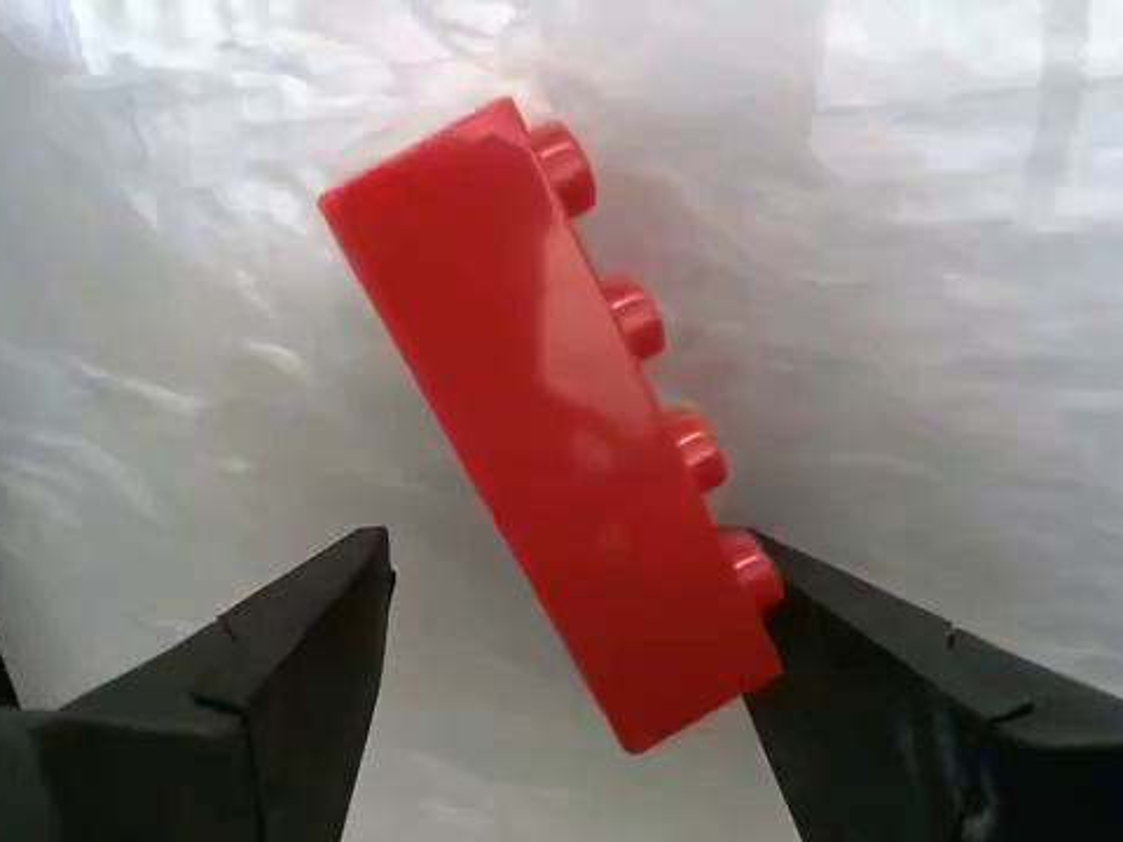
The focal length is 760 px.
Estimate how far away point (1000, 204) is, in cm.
8.6
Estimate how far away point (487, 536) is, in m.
0.121
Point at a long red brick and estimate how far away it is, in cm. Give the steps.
Location: (553, 401)
Edge pixels: (428, 139), (736, 699)
Size in pixels = sqrt((736 - 428)^2 + (699 - 139)^2) = 639 px
Real size ≈ 6.8 cm
Distance = focal length * real size / size in pixels = 760 * 6.8 / 639 = 8.1 cm
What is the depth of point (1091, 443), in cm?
9.4
